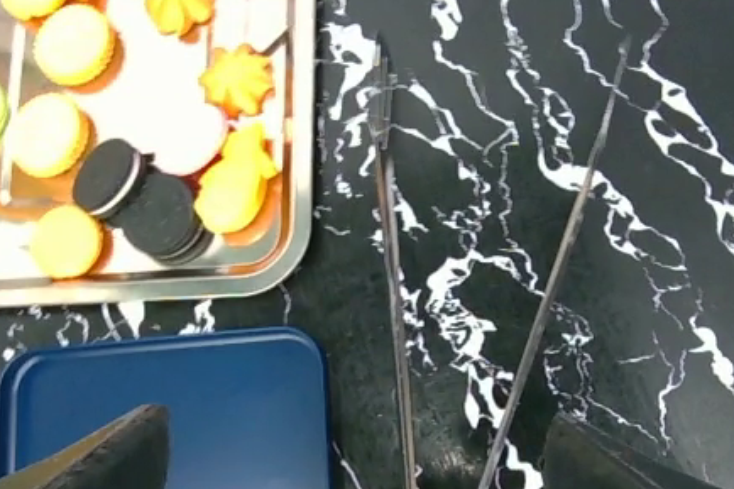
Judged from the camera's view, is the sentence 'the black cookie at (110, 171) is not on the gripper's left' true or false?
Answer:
False
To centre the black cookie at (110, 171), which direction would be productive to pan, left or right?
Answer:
Left
